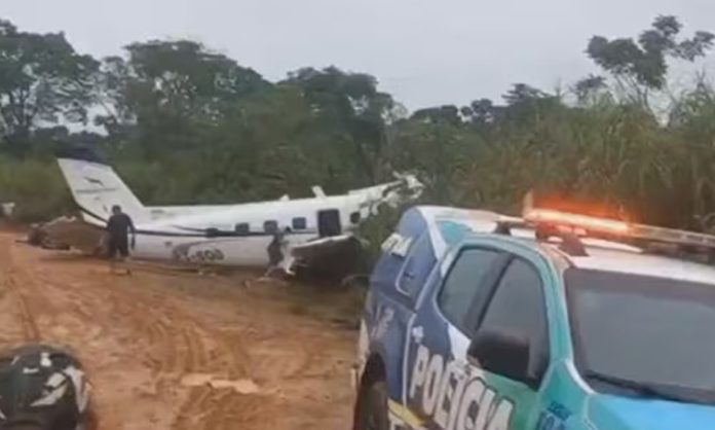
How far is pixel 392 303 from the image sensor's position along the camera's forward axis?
807cm

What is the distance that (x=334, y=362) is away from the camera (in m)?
17.9

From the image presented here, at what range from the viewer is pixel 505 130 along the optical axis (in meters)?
18.3

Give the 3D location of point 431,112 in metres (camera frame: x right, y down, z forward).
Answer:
(1.77, -2.43, 33.81)

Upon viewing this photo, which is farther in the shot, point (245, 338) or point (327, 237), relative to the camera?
point (327, 237)

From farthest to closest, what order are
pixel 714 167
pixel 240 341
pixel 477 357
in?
pixel 240 341 → pixel 714 167 → pixel 477 357

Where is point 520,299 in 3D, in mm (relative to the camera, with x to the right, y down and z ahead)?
(696, 362, 6078)

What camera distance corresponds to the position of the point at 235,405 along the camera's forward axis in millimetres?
14023

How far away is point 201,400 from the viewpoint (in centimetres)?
1439

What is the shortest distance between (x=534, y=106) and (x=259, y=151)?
85.1 feet

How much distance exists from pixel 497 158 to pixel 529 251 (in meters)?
11.3

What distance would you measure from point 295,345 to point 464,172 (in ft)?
11.1

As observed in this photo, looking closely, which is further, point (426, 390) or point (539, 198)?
point (539, 198)

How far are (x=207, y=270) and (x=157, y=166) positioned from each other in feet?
68.8

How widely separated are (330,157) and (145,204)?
1371 cm

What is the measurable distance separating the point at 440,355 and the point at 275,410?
7.43 m

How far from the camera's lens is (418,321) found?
726cm

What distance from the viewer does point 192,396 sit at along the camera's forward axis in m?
14.6

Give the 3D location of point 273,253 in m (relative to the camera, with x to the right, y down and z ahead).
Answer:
(-1.87, 0.86, 31.80)

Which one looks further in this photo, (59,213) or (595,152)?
(59,213)

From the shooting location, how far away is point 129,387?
15.3 metres

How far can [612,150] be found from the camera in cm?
1338

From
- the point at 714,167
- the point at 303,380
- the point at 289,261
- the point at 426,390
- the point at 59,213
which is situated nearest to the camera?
the point at 426,390
